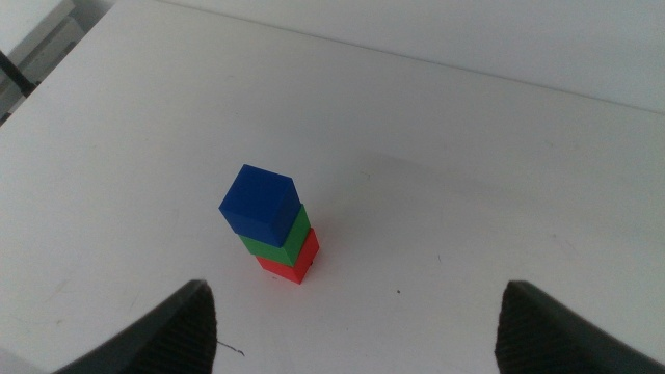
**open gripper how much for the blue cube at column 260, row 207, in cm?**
6.5 centimetres

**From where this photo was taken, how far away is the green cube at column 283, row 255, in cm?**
Close to 45.6 centimetres.

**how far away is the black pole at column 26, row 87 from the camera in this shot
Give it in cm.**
I'd say 74.5 centimetres.

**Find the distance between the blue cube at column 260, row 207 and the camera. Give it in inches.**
That's 16.1 inches.

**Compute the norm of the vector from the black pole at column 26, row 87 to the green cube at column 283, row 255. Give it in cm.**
I'd say 56.8 centimetres.

